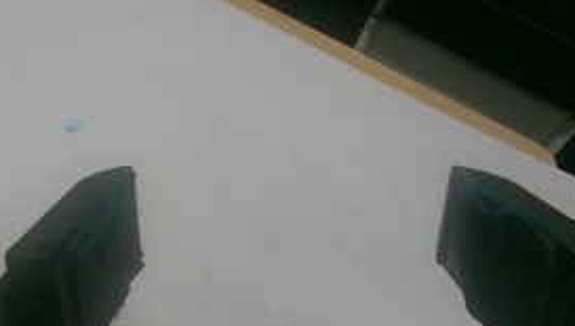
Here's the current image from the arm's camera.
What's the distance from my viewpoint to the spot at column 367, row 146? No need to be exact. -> Around 14 inches
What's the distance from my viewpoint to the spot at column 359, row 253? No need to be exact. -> Around 10 inches
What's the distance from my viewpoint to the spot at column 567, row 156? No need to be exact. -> Around 63 inches
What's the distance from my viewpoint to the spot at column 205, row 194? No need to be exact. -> Around 10 inches
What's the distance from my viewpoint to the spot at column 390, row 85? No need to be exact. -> Around 19 inches
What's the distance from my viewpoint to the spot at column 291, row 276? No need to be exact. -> Around 9 inches
